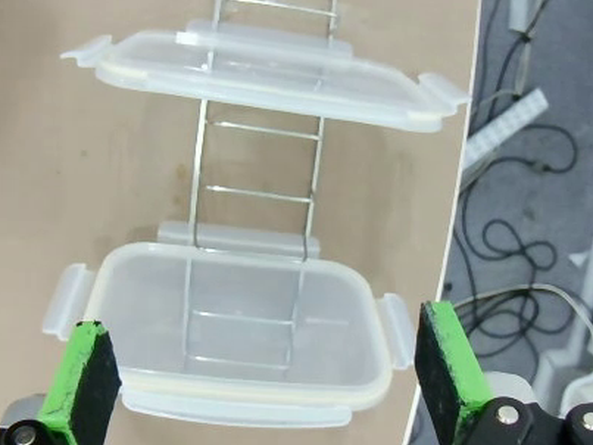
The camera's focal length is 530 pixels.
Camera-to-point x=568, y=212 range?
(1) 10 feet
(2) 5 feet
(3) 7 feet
(2)
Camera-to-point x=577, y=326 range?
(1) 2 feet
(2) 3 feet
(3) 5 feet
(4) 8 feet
(3)
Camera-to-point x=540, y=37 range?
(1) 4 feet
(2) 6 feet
(1)
